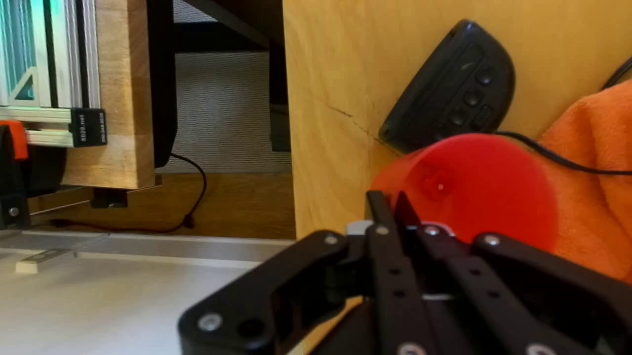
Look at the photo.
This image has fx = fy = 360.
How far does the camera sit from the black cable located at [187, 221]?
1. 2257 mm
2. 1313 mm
2
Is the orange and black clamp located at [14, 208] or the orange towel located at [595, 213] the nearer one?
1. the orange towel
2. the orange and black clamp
1
